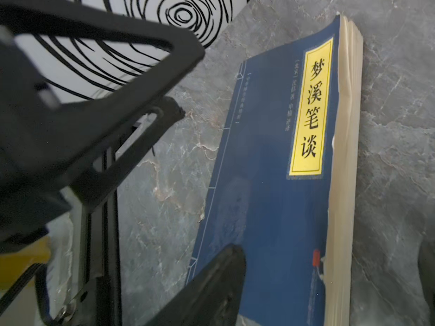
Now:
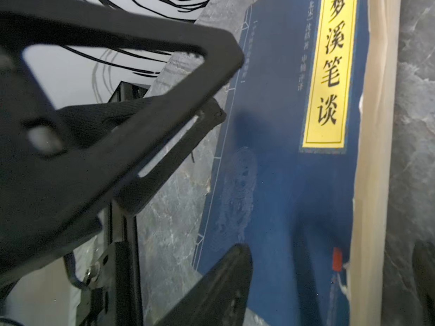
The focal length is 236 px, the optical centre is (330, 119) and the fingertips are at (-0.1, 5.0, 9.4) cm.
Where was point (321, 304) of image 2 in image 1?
[304, 294]
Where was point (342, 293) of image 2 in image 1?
[320, 280]
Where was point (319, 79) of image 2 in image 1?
[302, 123]
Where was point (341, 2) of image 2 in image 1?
[319, 68]
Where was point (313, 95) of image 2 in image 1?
[298, 135]
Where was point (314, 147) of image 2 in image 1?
[299, 175]
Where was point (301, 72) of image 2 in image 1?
[288, 117]
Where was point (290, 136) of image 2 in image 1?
[279, 167]
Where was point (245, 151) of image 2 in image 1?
[239, 181]
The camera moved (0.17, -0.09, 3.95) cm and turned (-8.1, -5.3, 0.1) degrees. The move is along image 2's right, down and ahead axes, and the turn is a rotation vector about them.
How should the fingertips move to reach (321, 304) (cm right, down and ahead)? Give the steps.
Same point in image 1: (304, 294)
Lens distortion: small
Corrected for the turn = (304, 294) rotated by (8.1, 5.3, -0.1) degrees = (328, 246)
Parallax in y = 246 − 304 = -58 px
Pixels from centre = 246 − 119 = 127 px
Depth = (focal length × move down − pixels from centre × move ahead) ÷ parallax = (236 × (-0.09) − 127 × 3.95) ÷ (-58) = (-21.24 − 501.65) ÷ (-58) = -522.89 ÷ (-58) = 9.0 cm
Right of the camera ≈ -0.3 cm
Down from the camera ≈ 6.6 cm
Offset = (right, down, depth) − fingertips = (-0.3, 6.6, 9.0) − (-0.1, 5.0, 9.4) = (-0.2, 1.6, -0.4) cm
Is that point where the fingertips would close? maybe
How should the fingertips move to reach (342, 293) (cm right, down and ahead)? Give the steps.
Same point in image 1: (320, 280)
Lens distortion: small
Corrected for the turn = (320, 280) rotated by (8.1, 5.3, -0.1) degrees = (342, 235)
Parallax in y = 235 − 293 = -58 px
Pixels from centre = 235 − 119 = 116 px
Depth = (focal length × move down − pixels from centre × move ahead) ÷ parallax = (236 × (-0.09) − 116 × 3.95) ÷ (-58) = (-21.24 − 458.2) ÷ (-58) = -479.44 ÷ (-58) = 8.3 cm
Right of the camera ≈ 0.4 cm
Down from the camera ≈ 5.7 cm
Offset = (right, down, depth) − fingertips = (0.4, 5.7, 8.3) − (-0.1, 5.0, 9.4) = (0.5, 0.7, -1.1) cm
Is that point where the fingertips would close? yes
